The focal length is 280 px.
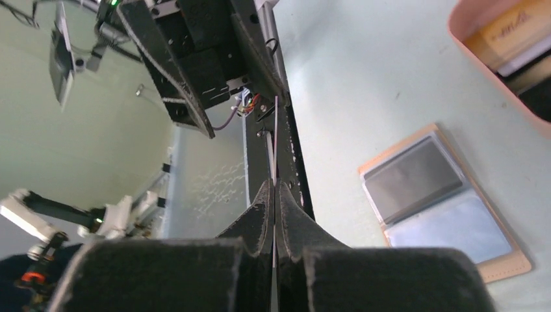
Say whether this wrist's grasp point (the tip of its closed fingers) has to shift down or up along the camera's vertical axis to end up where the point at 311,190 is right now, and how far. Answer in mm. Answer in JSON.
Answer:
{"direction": "down", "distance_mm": 33}

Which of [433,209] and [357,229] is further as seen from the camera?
[357,229]

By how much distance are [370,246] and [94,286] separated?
0.340 meters

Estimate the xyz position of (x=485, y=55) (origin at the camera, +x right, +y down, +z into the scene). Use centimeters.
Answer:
(20.8, -10.1, 27.9)

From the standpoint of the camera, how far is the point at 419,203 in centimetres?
27.9

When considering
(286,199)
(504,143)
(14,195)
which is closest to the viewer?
(286,199)

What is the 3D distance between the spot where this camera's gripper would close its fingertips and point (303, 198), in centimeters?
28.0

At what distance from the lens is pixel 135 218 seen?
0.931 metres

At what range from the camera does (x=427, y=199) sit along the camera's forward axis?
276 mm

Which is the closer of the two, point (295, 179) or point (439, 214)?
point (439, 214)

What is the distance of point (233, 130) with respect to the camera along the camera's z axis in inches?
25.92

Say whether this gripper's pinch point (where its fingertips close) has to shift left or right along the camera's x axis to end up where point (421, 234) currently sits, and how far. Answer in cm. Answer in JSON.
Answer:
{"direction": "right", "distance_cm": 14.2}

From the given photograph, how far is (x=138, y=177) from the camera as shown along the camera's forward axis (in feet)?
5.388

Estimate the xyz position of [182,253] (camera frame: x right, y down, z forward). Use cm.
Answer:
(-1.1, 1.1, 3.2)

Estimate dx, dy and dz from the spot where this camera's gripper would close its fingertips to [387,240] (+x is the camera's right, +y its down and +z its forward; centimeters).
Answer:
(12.1, 7.6, 15.5)

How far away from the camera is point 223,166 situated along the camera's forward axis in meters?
0.633

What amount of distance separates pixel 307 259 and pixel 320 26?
0.580m

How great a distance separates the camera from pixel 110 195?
1643mm

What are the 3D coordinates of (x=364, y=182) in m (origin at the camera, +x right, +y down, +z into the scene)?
(0.101, 0.031, 0.328)

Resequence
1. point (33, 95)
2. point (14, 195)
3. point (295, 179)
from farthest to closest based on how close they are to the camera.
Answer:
1. point (33, 95)
2. point (14, 195)
3. point (295, 179)

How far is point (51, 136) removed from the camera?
4.519 ft

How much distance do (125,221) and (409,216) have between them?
0.969 metres

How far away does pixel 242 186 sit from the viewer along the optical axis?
0.548 m

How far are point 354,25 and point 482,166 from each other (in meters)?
0.319

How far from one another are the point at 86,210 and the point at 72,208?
0.168ft

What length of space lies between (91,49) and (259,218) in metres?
0.989

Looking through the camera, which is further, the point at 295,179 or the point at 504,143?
the point at 295,179
